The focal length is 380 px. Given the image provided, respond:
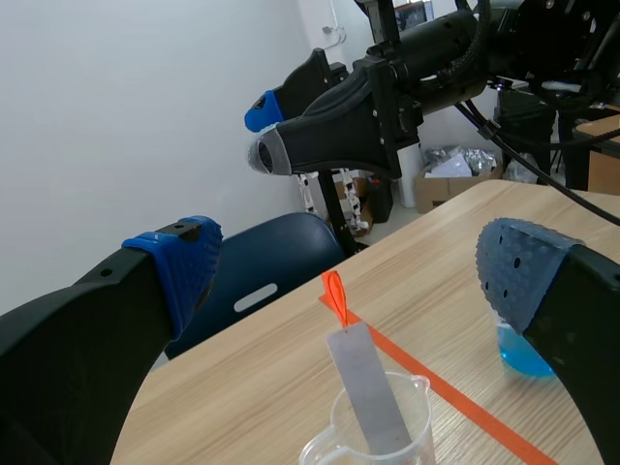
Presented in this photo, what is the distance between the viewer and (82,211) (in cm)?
115.2

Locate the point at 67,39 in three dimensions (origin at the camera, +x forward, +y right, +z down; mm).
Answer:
(1107, -722, -589)

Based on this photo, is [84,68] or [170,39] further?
[170,39]

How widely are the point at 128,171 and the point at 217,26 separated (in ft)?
2.38

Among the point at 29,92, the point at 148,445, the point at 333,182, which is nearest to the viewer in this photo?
the point at 148,445

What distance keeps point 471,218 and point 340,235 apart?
1.54 meters

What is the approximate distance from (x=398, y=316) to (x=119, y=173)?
3.441ft

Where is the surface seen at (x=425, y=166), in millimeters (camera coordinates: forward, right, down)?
(2673, 790, -515)

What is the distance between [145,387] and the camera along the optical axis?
0.61m

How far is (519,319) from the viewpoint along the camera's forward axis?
0.329ft

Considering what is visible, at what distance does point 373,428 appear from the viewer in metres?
0.38

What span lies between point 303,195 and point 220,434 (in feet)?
5.59

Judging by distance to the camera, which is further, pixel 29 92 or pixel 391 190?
pixel 391 190

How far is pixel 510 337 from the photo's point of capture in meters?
0.42

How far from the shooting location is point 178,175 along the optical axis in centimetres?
139.5

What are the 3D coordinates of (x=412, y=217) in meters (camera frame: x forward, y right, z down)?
(2.588, 0.671, -0.148)

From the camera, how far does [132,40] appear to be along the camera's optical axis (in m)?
1.25

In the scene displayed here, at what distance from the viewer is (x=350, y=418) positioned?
0.38 meters

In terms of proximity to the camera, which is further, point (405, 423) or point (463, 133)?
point (463, 133)

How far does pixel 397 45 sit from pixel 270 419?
0.44m

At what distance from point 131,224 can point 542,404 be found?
122.5 cm

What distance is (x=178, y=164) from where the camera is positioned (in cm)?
139.5

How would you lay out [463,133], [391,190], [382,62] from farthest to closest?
[391,190] → [463,133] → [382,62]
